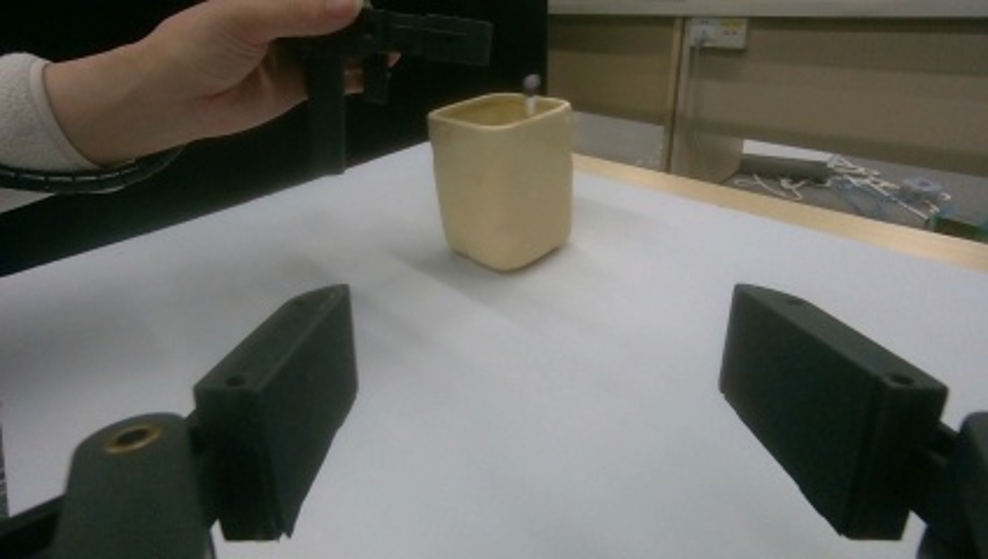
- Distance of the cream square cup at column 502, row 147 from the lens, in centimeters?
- 32.4 centimeters
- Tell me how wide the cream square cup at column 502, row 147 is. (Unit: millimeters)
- 99 millimeters
